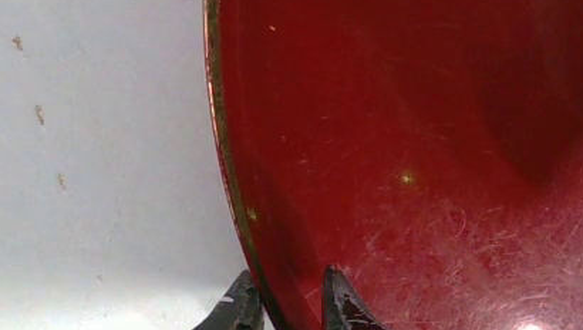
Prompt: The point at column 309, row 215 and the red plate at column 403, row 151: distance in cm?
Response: ~2.8 centimetres.

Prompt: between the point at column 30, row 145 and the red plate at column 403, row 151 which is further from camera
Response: The red plate at column 403, row 151.

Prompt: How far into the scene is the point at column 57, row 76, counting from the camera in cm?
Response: ~13.1 centimetres.

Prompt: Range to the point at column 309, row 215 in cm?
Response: ~14.6 centimetres.

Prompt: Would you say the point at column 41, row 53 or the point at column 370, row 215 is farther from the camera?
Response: The point at column 370, row 215.

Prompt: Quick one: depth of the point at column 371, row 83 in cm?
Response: ~14.6 centimetres.

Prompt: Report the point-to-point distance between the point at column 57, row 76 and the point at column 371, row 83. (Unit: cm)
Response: ~7.0 centimetres.

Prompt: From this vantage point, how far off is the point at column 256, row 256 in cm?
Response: ~13.9 centimetres.

